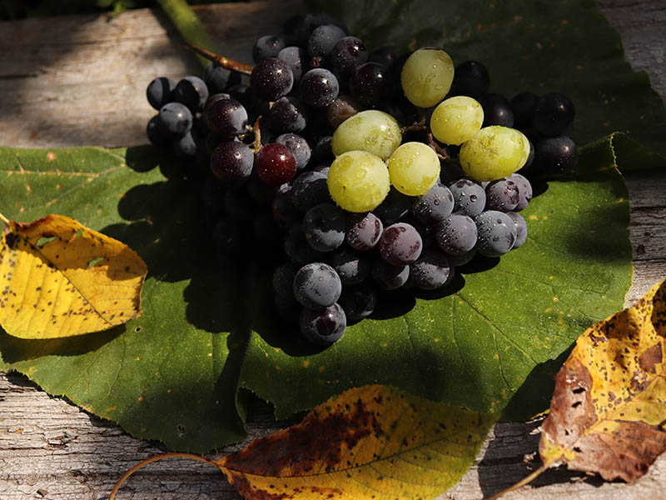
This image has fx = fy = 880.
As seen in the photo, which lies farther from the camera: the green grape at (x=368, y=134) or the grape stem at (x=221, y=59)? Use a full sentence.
Ranking the green grape at (x=368, y=134) and the grape stem at (x=221, y=59) by depth, the farther comes out as the grape stem.
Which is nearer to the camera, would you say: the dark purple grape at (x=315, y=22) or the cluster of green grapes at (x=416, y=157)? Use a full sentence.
Of the dark purple grape at (x=315, y=22) and the cluster of green grapes at (x=416, y=157), the camera is closer to the cluster of green grapes.
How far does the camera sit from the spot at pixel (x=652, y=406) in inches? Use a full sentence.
The estimated depth of the spot at pixel (x=652, y=406) from the camera is 10.9in.
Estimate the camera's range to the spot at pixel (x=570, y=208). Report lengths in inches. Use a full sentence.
Measured from the camera, the spot at pixel (x=570, y=208) is 13.3in away.
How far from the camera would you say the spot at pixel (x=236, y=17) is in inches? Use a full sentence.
The range from the camera to the spot at pixel (x=236, y=17) is 18.1in.
